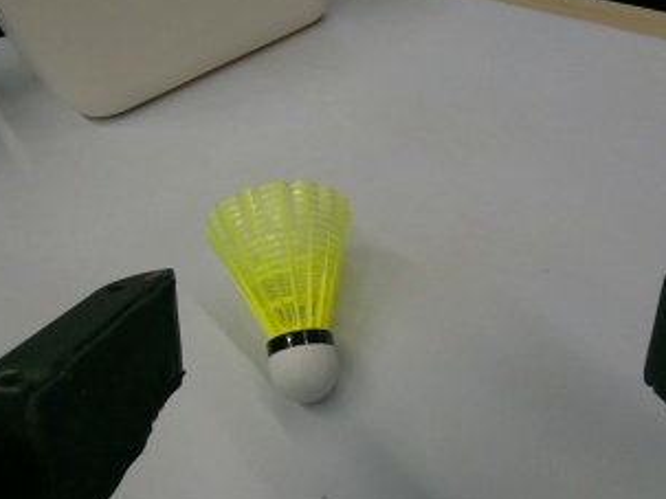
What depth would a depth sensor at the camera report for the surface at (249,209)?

Approx. 19.4 centimeters

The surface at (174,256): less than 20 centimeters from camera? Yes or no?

No

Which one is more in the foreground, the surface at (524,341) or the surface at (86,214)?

The surface at (524,341)

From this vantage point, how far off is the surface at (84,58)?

Approx. 33.6 centimeters

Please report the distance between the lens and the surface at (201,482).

Approx. 17.4 centimeters

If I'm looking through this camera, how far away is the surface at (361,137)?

Approx. 30.3 centimeters

